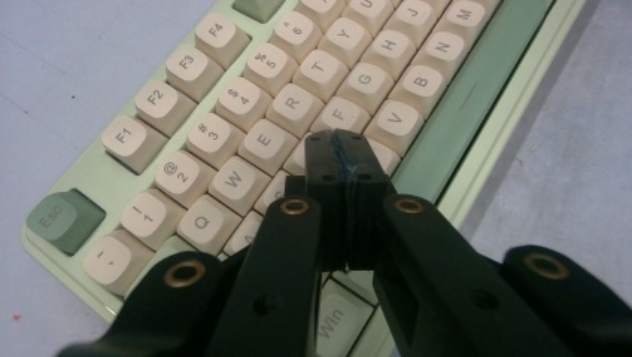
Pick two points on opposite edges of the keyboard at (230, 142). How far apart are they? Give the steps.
Physical size ≈ 21.2 cm
Edges: (50, 192), (553, 54)
Apparent size = √((553 − 50)² + (192 − 54)²) = 522 px
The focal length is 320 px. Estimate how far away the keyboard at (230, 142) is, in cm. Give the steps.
Distance = focal length × physical size ÷ apparent size = 320 × 21.2 ÷ 522 = 13.0 cm
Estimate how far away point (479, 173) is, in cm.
12.0
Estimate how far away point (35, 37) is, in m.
0.20
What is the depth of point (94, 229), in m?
0.12
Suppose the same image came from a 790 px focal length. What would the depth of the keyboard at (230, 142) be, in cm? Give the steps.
Distance = focal length × physical size ÷ apparent size = 790 × 21.2 ÷ 522 = 32.1 cm
